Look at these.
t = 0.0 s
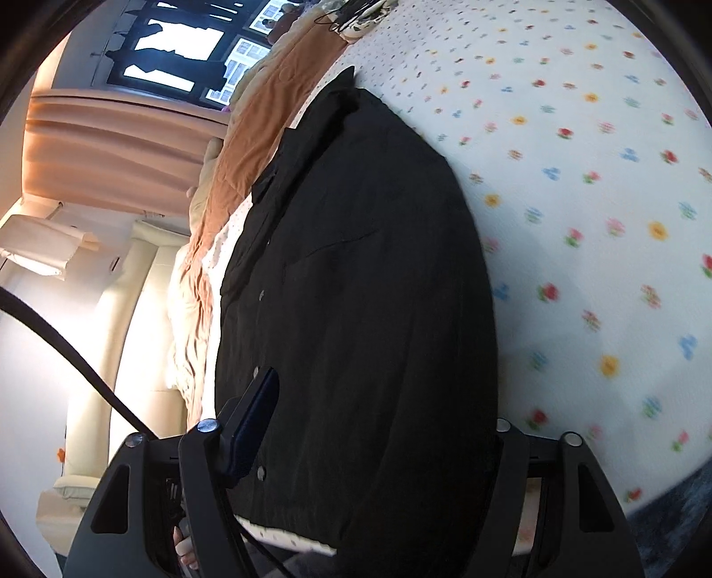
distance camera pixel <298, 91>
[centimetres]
The camera sees pixel <298, 91> at a depth of 67.9 cm.

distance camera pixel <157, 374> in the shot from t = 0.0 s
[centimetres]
The camera sees pixel <157, 374> in the shot from t = 0.0 s at a depth of 110.7 cm.

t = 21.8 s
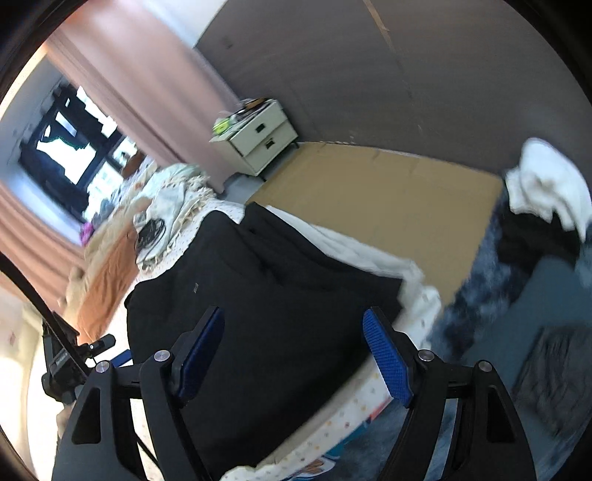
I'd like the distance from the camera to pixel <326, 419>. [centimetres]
Pixel <326, 419> has a depth from the camera of 23.8 cm.

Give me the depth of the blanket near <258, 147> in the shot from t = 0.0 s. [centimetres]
The distance between the lens and the blanket near <258, 147> in the shot from t = 0.0 s is 76.8 cm.

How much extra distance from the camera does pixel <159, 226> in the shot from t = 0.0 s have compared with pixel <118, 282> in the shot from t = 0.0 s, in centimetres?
Compared with pixel <118, 282> in the shot from t = 0.0 s, pixel <159, 226> in the shot from t = 0.0 s is farther from the lens by 27.4 cm.

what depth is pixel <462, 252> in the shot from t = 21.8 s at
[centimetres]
The camera sees pixel <462, 252> in the shot from t = 21.8 s at a depth of 59.9 cm.

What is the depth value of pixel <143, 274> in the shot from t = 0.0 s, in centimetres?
Measured from the camera, pixel <143, 274> in the shot from t = 0.0 s is 147.8 cm away.

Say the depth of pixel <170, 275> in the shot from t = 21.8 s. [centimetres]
The depth of pixel <170, 275> in the shot from t = 21.8 s is 35.7 cm.

